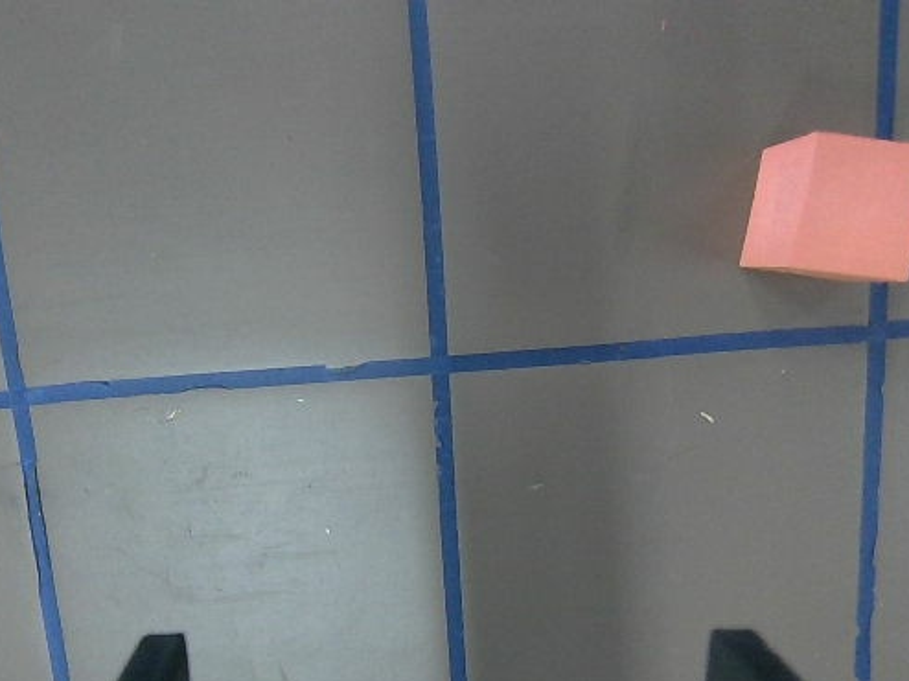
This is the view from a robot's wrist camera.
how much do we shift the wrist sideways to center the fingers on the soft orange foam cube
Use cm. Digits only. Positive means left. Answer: -19.4
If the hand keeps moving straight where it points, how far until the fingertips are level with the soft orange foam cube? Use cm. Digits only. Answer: 27.2
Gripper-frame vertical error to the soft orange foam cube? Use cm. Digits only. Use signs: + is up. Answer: +9.9
